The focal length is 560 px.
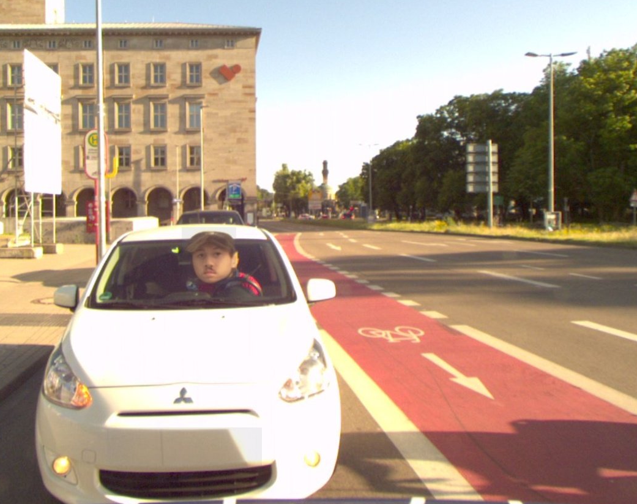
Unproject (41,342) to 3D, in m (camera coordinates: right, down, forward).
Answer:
(-3.56, 1.16, 6.67)

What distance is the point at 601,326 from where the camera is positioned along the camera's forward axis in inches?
330

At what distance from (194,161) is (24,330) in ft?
181

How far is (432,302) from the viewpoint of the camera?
10412mm

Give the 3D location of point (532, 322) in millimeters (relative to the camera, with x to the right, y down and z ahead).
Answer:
(2922, 976, 8649)

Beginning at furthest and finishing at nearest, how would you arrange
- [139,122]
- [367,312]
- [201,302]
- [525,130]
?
[525,130]
[139,122]
[367,312]
[201,302]

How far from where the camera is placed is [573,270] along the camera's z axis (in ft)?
48.9

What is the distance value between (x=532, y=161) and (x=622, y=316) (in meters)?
52.7

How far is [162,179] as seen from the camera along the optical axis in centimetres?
5376

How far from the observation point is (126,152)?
192 ft

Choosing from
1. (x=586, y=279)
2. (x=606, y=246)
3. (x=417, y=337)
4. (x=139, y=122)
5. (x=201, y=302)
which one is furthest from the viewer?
(x=139, y=122)

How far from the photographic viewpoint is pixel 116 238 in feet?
87.7

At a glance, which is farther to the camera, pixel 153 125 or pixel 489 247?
pixel 153 125

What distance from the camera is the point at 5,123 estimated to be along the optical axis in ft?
166

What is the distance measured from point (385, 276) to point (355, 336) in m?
6.62

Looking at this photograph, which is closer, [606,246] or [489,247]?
[606,246]

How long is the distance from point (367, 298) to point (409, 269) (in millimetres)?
5294

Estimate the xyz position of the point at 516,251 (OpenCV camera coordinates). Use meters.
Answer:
(6.65, -0.08, 20.94)

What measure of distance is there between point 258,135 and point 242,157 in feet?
9.09

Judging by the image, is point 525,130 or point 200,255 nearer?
point 200,255

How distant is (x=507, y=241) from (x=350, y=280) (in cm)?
1474

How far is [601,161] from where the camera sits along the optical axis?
61.9m

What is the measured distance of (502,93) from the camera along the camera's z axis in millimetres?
78093
